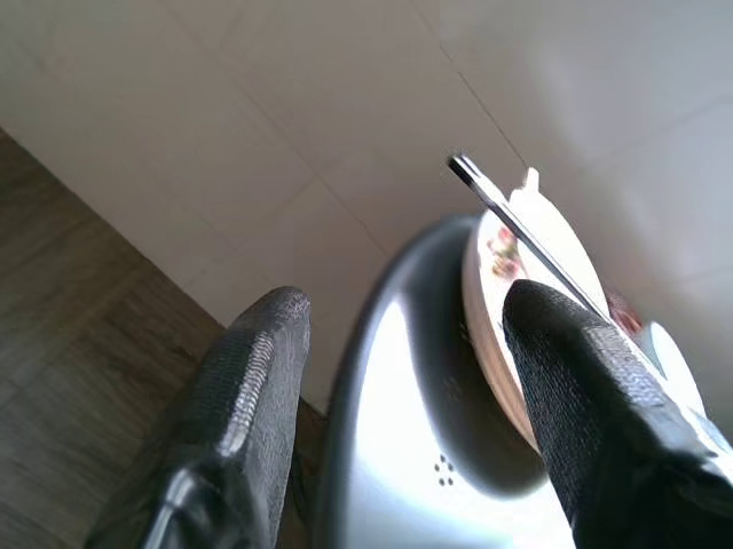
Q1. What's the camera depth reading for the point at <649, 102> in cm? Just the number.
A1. 44.1

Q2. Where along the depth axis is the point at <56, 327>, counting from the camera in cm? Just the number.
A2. 77.7

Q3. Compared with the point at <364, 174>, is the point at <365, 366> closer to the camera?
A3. yes

